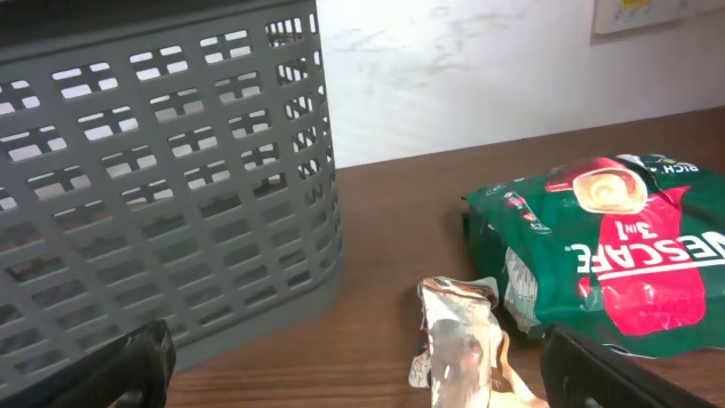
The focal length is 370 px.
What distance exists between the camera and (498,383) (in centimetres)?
22.8

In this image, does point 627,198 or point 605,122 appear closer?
point 627,198

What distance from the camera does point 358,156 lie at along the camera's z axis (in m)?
0.626

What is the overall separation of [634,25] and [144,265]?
26.19 inches

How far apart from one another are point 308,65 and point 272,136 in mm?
51

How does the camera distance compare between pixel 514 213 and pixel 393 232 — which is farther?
pixel 393 232

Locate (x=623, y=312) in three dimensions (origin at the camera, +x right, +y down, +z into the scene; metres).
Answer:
(0.171, 0.071, 0.243)

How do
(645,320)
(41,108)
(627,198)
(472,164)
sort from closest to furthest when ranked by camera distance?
(41,108) < (645,320) < (627,198) < (472,164)

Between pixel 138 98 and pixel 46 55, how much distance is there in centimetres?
4.1

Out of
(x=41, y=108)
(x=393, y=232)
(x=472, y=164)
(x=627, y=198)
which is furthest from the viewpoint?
(x=472, y=164)

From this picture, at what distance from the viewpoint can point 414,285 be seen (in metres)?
0.356

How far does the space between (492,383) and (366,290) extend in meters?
0.158

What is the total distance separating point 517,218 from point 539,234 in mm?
25

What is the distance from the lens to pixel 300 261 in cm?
31.0

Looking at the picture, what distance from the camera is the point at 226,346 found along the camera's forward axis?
0.315 m

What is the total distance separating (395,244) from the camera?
0.418m

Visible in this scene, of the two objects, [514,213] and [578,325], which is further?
[514,213]

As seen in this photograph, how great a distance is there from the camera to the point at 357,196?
534 mm

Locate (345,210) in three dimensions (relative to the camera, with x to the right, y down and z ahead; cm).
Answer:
(-2.2, 0.9, 50.4)

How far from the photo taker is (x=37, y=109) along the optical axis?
0.179 m

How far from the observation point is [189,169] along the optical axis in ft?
0.748

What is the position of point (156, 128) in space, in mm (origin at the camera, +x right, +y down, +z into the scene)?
(-117, -43, 208)

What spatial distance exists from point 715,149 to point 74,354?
0.707 metres
